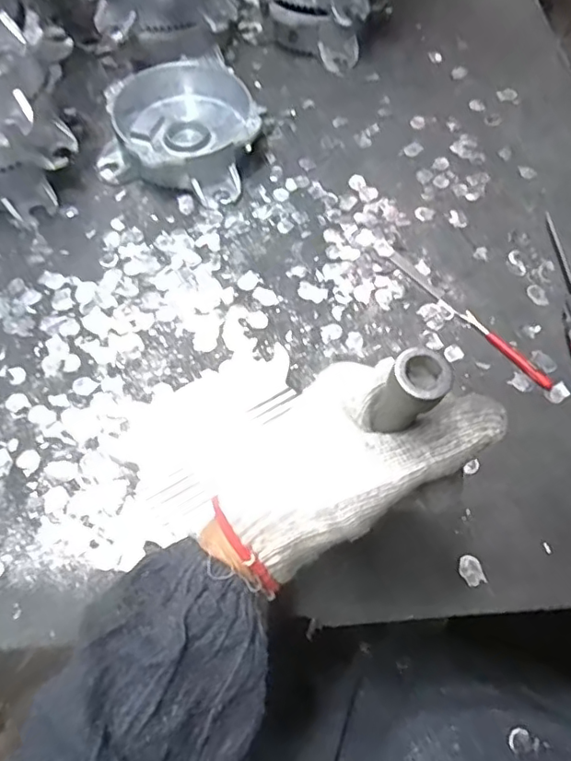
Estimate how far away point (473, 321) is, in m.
0.446
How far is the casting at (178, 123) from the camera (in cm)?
51.5
